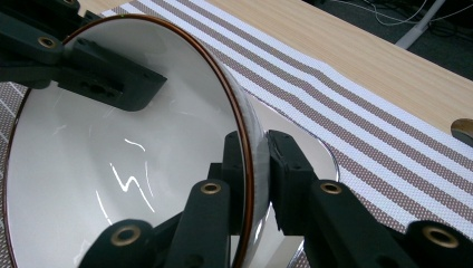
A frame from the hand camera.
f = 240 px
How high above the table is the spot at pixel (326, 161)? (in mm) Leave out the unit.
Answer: 16
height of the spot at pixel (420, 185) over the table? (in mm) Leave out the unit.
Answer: 0
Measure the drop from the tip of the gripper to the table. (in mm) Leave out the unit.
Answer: 59
